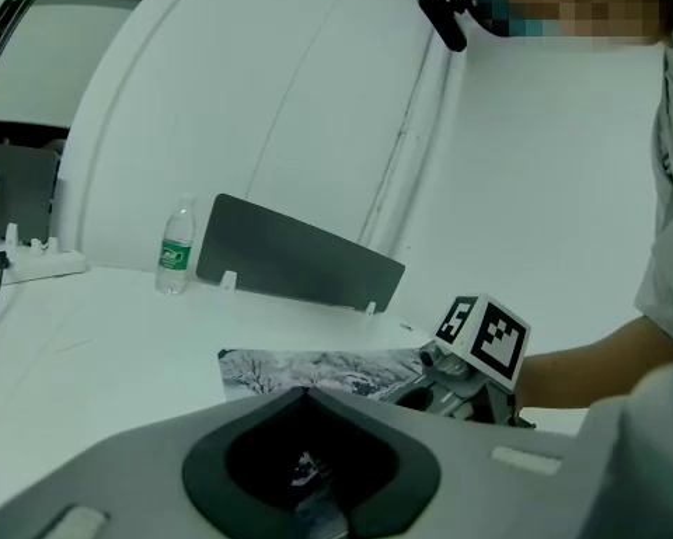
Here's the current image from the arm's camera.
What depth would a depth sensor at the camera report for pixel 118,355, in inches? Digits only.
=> 6.9
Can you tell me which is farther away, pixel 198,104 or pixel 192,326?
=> pixel 198,104
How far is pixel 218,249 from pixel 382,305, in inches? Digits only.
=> 28.5
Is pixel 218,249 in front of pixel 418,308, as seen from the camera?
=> Yes.
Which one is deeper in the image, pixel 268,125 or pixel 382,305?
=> pixel 382,305
